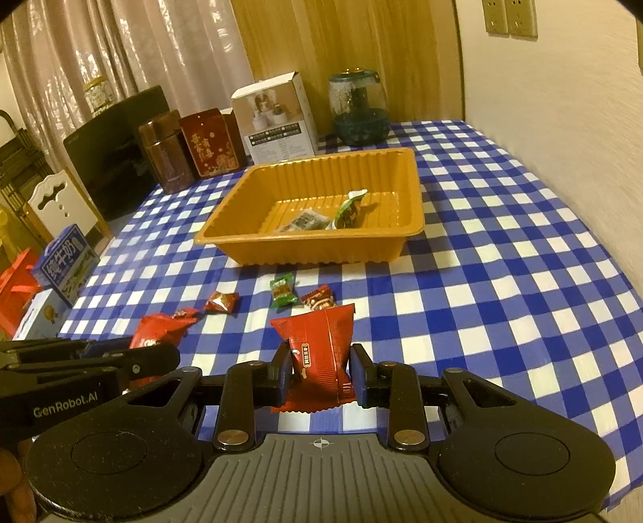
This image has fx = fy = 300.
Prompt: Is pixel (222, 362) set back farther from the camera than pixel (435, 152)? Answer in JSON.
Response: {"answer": false}

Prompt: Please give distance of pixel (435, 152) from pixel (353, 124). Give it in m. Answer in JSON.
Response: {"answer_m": 0.175}

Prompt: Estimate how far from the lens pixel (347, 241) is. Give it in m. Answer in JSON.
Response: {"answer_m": 0.313}

